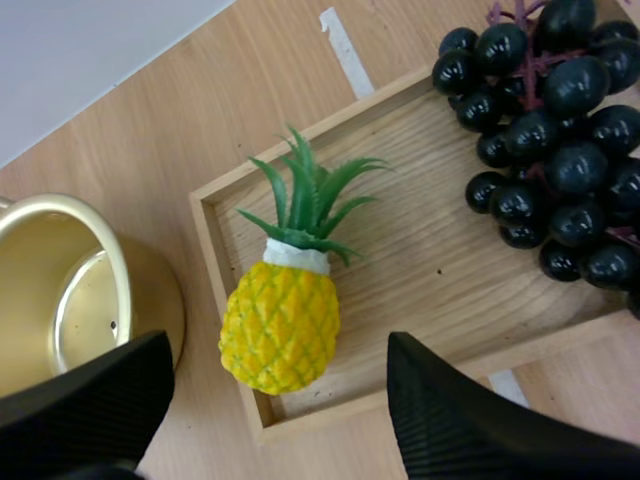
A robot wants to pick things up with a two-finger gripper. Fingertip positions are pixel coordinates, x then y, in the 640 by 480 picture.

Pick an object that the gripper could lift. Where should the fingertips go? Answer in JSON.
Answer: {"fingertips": [[252, 248], [356, 257]]}

